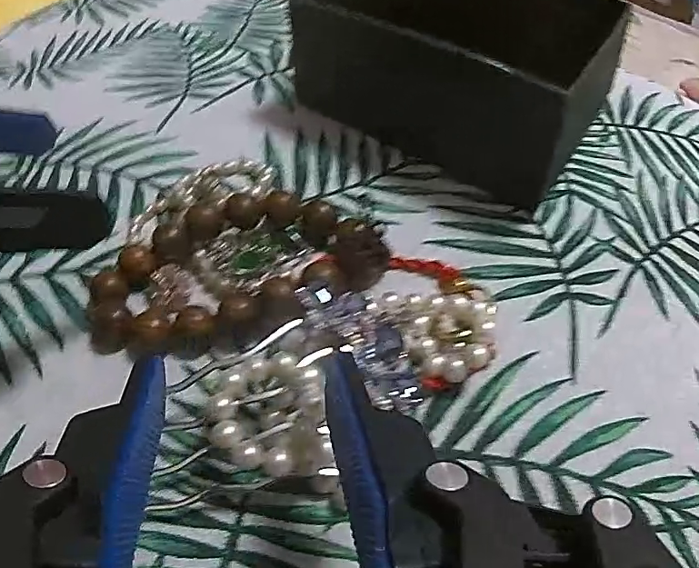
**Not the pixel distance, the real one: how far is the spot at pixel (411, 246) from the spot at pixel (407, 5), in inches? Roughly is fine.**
7 in

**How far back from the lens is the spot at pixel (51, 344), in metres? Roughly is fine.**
0.17 m

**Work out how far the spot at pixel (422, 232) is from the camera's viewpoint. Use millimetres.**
209 mm

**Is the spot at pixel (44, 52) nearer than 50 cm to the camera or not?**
yep

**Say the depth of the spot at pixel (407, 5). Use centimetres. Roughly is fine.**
30 cm

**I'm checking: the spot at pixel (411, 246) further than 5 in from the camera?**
yep

